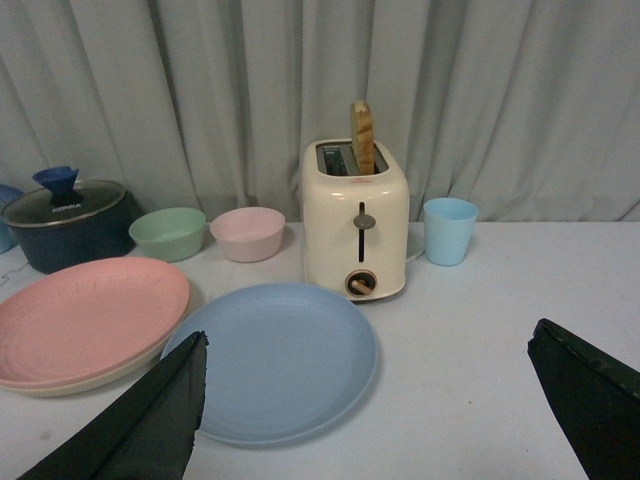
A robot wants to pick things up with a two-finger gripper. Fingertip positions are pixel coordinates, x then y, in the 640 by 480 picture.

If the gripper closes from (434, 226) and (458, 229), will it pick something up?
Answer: No

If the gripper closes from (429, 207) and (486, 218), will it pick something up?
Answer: No

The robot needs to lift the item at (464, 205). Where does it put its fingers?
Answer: [[416, 220], [478, 229]]

